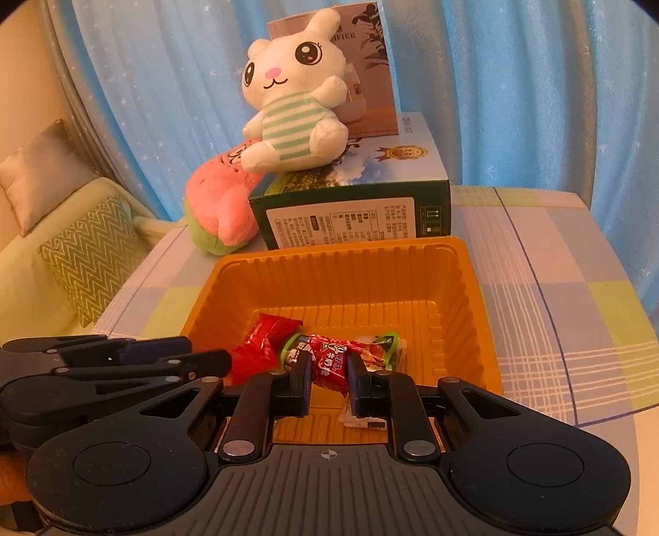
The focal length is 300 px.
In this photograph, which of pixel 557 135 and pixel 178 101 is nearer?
pixel 557 135

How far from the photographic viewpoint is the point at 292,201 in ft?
0.974

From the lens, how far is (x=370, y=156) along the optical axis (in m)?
0.314

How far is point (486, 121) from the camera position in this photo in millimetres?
475

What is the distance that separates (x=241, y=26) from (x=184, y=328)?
64.3cm

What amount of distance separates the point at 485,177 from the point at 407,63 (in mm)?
282

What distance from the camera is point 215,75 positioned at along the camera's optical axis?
56.3 centimetres

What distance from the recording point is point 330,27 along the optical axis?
24.4 cm

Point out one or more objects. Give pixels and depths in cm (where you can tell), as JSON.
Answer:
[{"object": "cushion", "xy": [90, 255], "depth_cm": 86.6}, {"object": "orange tray", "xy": [342, 276], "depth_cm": 32.1}, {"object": "small red candy", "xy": [329, 363]}]

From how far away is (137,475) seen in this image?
42 millimetres

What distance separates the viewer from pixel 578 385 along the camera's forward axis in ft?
0.679

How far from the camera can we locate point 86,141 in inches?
37.33

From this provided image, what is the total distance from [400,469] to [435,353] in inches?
9.46

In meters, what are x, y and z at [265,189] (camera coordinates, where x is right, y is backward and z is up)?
(-0.066, -0.308, 0.100)

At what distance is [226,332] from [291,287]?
0.285 ft

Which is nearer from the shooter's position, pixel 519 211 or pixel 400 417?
pixel 400 417

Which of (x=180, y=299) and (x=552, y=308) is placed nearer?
(x=552, y=308)

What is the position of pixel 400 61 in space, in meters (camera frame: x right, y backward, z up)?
(0.111, -0.378, 0.347)
